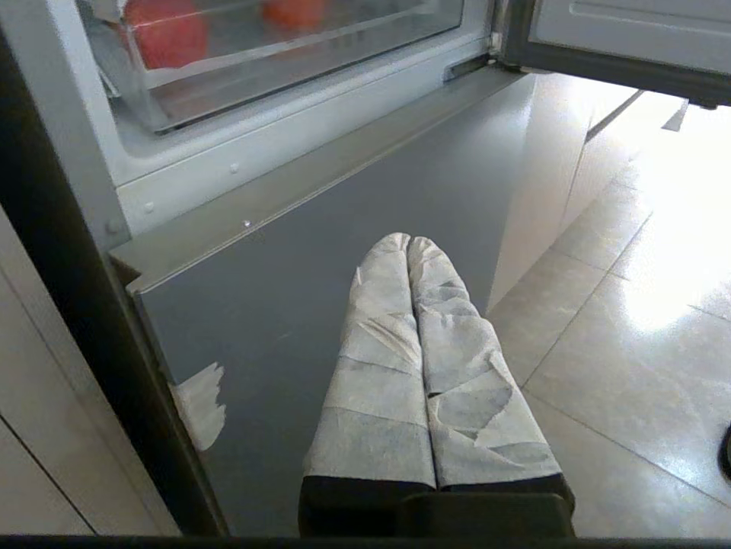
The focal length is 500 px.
camera to point <651, 149> distance pls
Answer in a sentence.
Answer:
From where the picture was taken, point <651, 149> is about 222.5 cm away.
I'd like the distance from the camera to point <649, 496>. Answer in a sentence.
Answer:
Along the camera's viewing axis, point <649, 496> is 105.2 cm out.
In three-dimensional space, how far apart are point <579, 321> and point <225, 70>? Answer in a sentence.
Answer:
Point <579, 321> and point <225, 70> are 131.9 cm apart.
What depth does the camera see point <153, 363> at? Answer in a sentence.
Answer:
The estimated depth of point <153, 363> from the camera is 40.7 cm.
What distance separates point <651, 167> from point <651, 149>? Answer in a sentence.
Answer:
The 3D distance between point <651, 167> and point <651, 149> comes to 16.5 cm.
